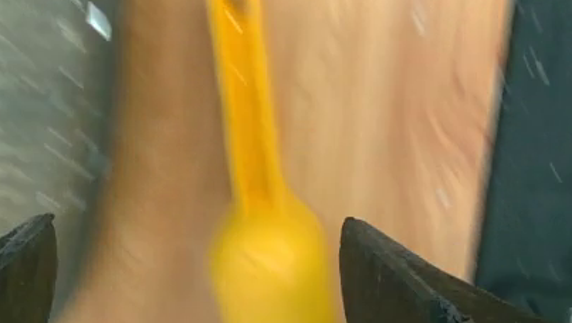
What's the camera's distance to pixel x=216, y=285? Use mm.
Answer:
Roughly 302 mm
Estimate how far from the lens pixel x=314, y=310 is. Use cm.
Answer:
Roughly 29 cm
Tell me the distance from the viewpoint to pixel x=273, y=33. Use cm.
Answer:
Roughly 31 cm
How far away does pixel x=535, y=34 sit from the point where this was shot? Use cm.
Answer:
Roughly 30 cm
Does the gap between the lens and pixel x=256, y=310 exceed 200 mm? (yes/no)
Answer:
Yes
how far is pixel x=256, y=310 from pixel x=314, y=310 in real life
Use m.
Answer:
Roughly 0.03 m
